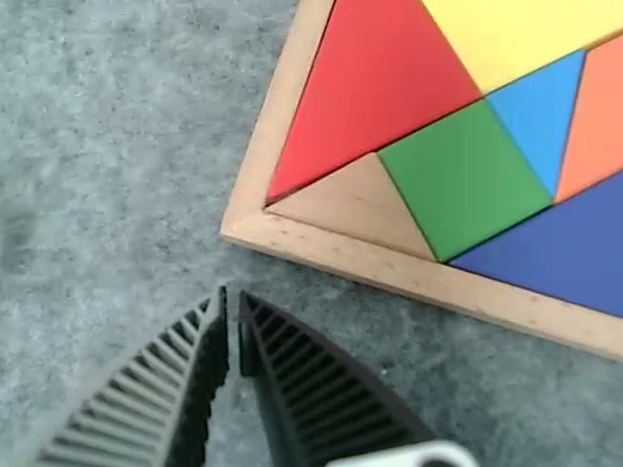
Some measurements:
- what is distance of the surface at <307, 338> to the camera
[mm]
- 110 millimeters
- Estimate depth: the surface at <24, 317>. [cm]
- 14.9 centimeters
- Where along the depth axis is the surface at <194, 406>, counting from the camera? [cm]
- 9.4 centimeters
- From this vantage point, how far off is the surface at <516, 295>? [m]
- 0.145 meters
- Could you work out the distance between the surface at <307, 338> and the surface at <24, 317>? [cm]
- 8.8 centimeters
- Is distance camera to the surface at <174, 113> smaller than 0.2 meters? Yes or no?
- yes
